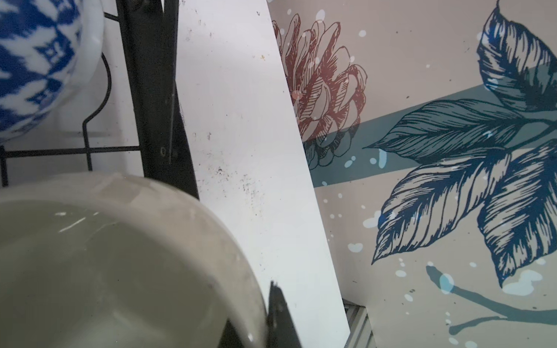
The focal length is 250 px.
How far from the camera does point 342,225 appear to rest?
18.74 inches

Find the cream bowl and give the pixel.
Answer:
(59, 266)

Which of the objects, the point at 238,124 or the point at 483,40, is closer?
the point at 238,124

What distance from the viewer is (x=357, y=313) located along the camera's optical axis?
0.47 metres

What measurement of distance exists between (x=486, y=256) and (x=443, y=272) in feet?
0.20

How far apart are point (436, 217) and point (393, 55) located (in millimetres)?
236

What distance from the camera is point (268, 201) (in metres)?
0.31

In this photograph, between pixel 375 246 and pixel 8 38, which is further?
pixel 375 246

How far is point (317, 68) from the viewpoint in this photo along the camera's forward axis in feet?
1.47

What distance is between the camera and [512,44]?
0.31 metres

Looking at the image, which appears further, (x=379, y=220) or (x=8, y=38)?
(x=379, y=220)

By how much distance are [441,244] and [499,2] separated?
305 millimetres

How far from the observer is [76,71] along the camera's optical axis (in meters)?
0.09

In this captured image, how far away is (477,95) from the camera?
1.105ft

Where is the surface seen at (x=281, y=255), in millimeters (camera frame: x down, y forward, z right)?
(91, 308, 2)

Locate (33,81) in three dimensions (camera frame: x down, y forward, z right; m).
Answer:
(-0.026, 0.069, -0.075)

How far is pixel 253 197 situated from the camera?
0.937 ft

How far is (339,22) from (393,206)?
11.70 inches
